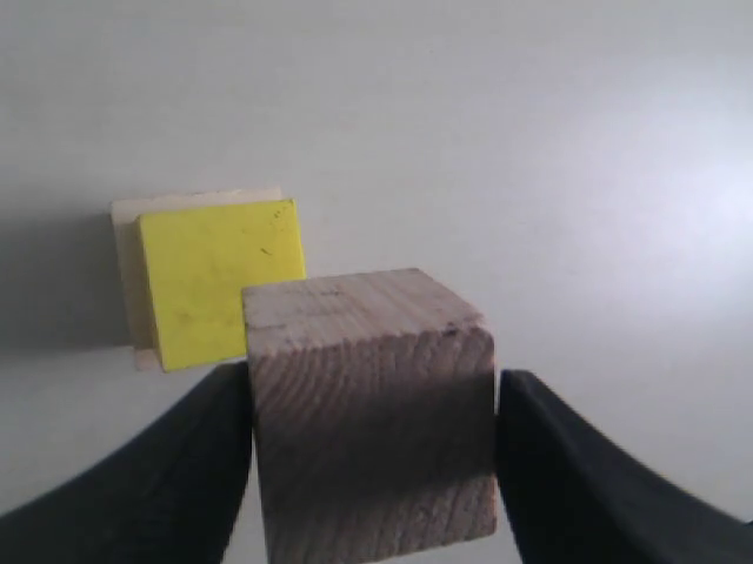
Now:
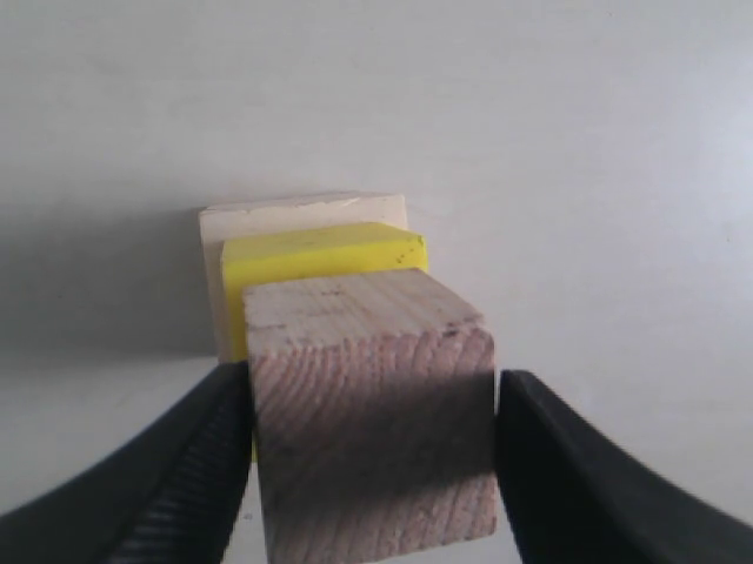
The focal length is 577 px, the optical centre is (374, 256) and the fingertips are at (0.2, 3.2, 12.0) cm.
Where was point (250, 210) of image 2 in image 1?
[153, 199]
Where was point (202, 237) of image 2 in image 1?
[115, 229]
